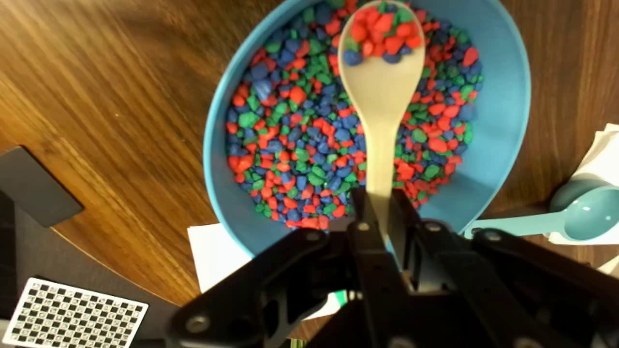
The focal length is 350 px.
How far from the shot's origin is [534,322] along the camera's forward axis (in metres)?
0.075

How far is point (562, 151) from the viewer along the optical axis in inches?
12.38

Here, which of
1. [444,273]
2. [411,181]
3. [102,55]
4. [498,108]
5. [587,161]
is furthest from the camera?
[587,161]

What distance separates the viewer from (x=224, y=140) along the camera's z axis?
170mm

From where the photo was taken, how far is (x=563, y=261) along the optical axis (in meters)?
0.107

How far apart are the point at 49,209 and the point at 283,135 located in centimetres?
15.2

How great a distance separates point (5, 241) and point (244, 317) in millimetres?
1510

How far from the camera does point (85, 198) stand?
0.219 meters

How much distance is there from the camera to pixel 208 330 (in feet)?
0.266

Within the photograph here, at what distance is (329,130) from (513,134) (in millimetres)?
106

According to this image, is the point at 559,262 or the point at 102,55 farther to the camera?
the point at 102,55

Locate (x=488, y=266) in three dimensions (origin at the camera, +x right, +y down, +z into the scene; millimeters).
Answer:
(49, 25, 98)

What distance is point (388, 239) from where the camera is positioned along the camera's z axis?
16.3cm

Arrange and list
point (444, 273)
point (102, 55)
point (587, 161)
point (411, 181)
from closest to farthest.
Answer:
point (444, 273) < point (102, 55) < point (411, 181) < point (587, 161)

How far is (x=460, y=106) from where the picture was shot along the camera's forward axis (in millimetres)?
209

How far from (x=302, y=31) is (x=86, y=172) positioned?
0.506ft

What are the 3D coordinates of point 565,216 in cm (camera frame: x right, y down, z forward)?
(22.3, 3.6, 31.3)

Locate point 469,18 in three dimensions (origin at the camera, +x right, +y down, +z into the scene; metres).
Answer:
(0.077, -0.077, 0.173)

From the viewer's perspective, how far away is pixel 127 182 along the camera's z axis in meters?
0.221

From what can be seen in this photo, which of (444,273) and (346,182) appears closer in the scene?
(444,273)

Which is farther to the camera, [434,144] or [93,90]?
[434,144]

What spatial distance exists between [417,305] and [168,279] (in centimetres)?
22.8

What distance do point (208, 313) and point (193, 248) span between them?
0.183 m
